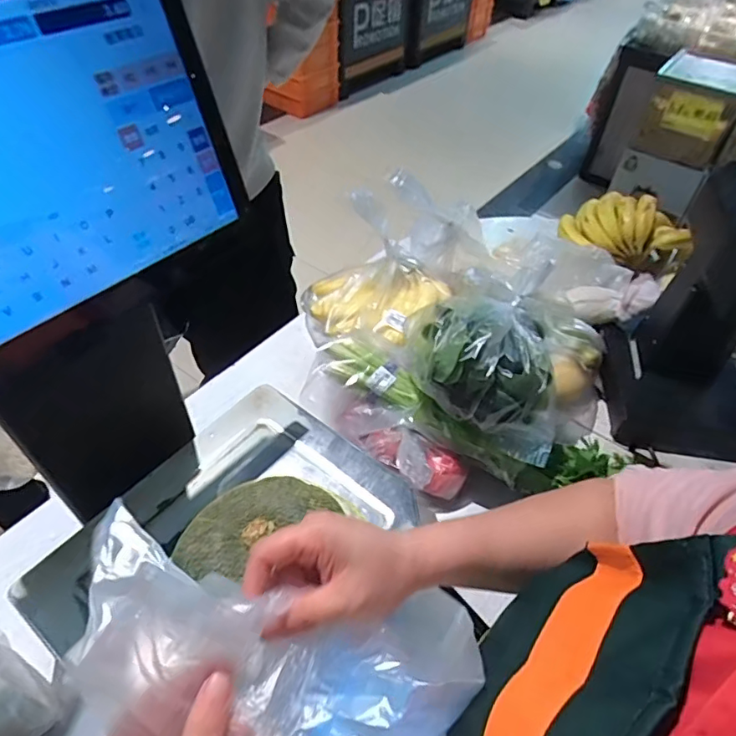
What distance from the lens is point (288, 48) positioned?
1.051m

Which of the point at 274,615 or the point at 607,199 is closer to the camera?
the point at 274,615

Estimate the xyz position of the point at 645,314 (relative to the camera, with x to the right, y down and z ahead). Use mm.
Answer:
(465, -90, 883)

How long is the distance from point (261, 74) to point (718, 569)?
3.621ft

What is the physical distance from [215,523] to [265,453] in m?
0.163

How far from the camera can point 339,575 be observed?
31.9 cm

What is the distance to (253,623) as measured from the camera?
29.0 cm

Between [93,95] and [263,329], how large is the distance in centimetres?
112.3

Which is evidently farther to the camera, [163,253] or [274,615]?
[163,253]

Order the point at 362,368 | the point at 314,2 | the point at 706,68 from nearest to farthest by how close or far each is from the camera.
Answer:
the point at 362,368, the point at 314,2, the point at 706,68

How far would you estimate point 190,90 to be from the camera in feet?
1.416

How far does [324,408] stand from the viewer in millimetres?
759

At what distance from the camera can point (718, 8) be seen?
72.35 inches

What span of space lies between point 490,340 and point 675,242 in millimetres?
580

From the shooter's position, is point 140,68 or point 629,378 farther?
point 629,378

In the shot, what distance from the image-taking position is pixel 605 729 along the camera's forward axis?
225mm

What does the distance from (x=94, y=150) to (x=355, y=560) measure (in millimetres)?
350

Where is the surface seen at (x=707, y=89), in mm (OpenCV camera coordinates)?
(1171, -963, 1819)

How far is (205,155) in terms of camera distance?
18.11 inches

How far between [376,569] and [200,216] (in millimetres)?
337

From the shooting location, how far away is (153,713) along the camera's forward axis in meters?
0.265

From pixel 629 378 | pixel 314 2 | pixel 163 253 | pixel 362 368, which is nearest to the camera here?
pixel 163 253

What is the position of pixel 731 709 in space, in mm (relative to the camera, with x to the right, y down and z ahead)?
(130, 122, 188)
